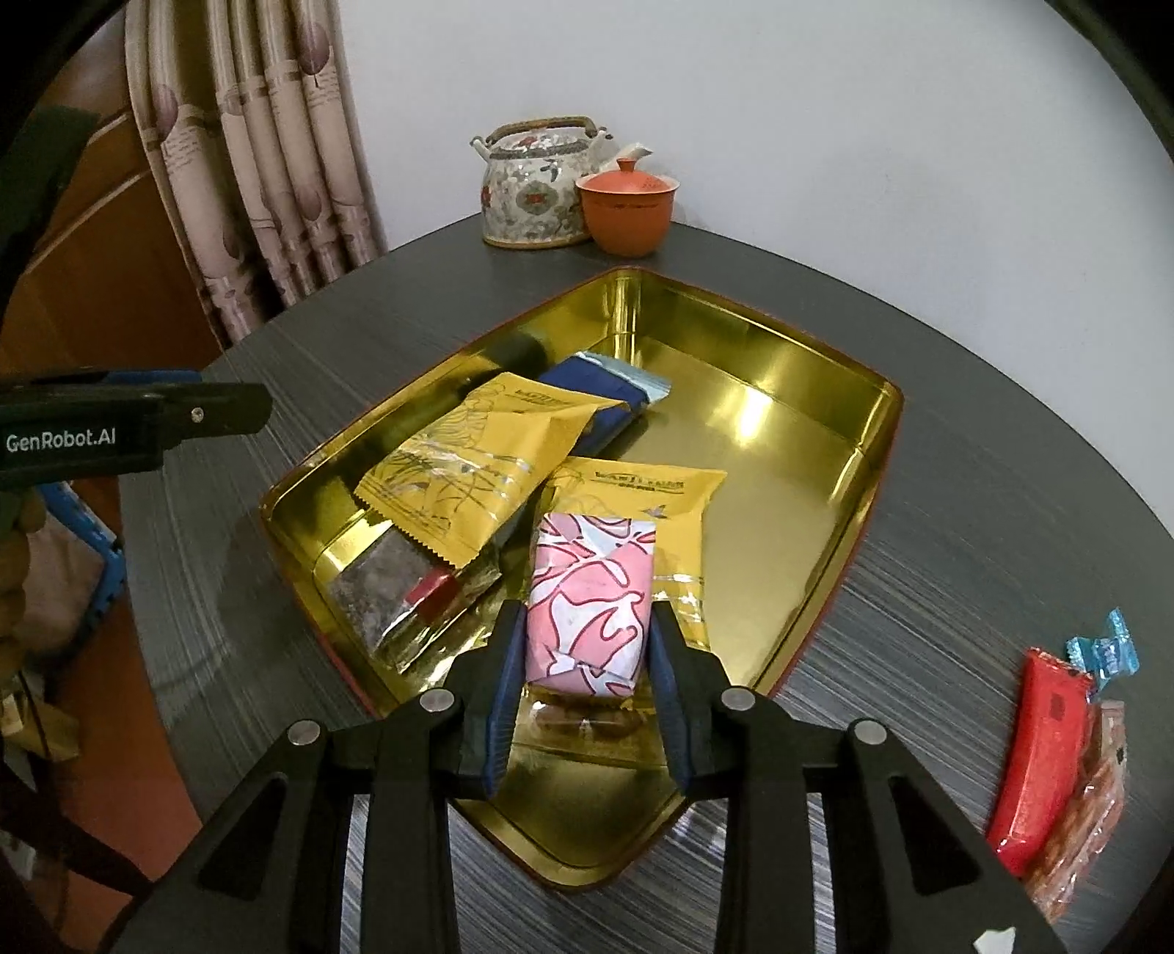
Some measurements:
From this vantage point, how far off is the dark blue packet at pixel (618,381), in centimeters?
22.4 centimeters.
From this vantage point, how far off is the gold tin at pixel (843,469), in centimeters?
20.7 centimeters.
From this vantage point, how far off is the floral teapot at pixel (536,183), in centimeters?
33.3 centimeters.
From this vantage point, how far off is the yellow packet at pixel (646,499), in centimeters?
15.6 centimeters.
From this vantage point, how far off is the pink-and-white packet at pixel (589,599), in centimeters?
11.0 centimeters.
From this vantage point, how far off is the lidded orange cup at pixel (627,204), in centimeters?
30.9 centimeters.
